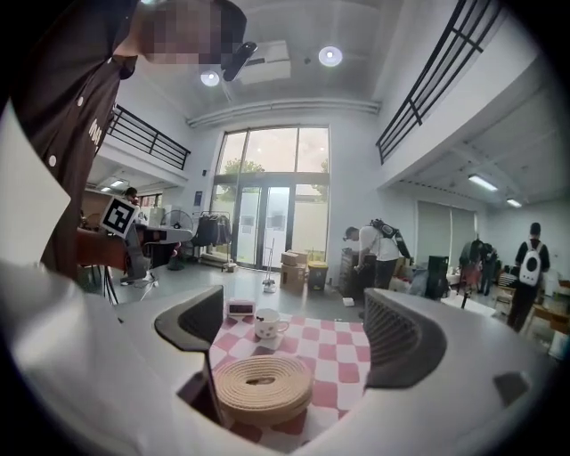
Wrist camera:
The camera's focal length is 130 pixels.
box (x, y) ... (240, 308)
